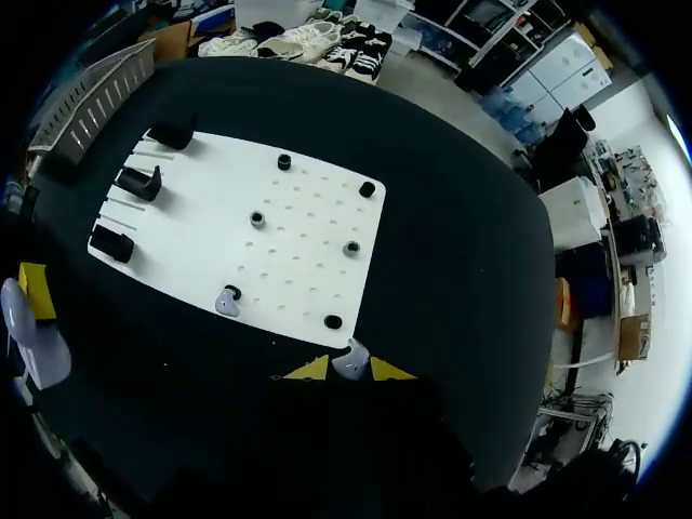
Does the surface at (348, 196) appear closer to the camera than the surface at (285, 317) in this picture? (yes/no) no
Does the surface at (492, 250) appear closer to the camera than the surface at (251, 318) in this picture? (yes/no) no
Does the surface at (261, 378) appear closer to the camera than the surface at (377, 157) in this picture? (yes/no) yes
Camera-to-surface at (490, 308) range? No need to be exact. 0.24 m or so.
